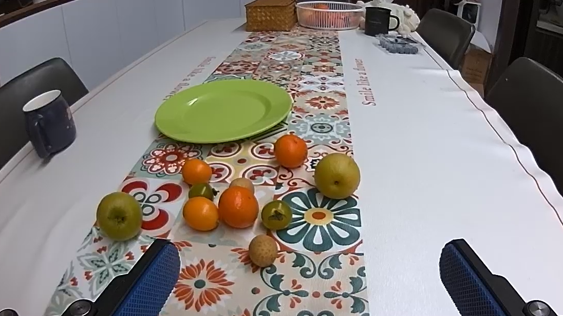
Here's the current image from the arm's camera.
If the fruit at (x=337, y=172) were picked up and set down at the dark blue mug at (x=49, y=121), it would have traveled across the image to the left.
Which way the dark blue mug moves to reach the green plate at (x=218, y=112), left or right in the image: right.
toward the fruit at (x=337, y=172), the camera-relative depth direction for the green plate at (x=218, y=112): closer
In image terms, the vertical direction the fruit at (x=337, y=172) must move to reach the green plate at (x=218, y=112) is up.
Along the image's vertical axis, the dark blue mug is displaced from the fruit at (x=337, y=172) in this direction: up.
